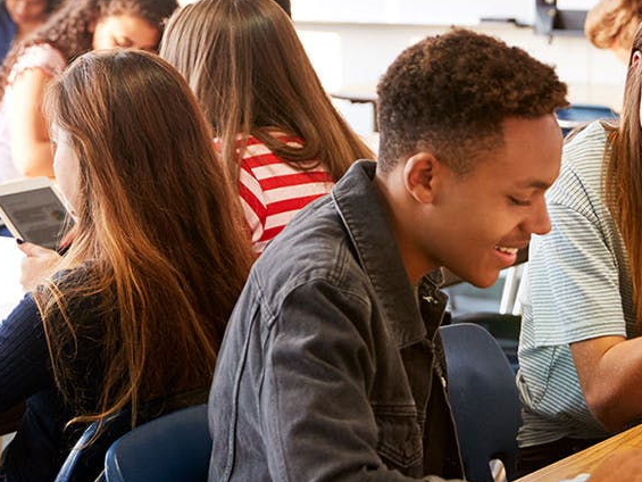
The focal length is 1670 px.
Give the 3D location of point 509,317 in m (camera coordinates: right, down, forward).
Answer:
(0.44, 0.18, 3.89)

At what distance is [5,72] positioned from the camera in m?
4.59

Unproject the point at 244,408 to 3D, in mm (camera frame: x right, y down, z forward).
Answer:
(-68, 149, 1478)

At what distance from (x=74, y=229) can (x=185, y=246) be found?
146 millimetres

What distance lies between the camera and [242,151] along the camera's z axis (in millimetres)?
2892

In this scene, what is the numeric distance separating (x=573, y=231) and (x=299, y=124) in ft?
3.10

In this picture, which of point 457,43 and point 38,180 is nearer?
point 457,43

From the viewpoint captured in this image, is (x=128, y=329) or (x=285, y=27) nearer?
(x=128, y=329)

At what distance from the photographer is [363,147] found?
312cm

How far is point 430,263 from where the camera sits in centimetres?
158

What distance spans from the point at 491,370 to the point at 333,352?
73 cm

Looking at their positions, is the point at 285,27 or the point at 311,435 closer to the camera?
the point at 311,435

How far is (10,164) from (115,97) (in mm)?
2236

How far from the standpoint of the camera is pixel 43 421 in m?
2.04

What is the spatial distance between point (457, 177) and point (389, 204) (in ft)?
0.25

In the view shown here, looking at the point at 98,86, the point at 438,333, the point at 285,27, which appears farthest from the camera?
the point at 285,27

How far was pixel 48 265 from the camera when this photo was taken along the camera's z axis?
2.71 m

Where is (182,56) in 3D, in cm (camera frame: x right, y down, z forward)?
(-25, -33, 298)

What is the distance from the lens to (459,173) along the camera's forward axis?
4.96ft

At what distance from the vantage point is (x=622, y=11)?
13.9 feet

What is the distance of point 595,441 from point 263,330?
879 millimetres

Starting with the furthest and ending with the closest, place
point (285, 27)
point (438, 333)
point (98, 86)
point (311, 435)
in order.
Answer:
point (285, 27) → point (98, 86) → point (438, 333) → point (311, 435)

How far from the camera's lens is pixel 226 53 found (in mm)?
2927
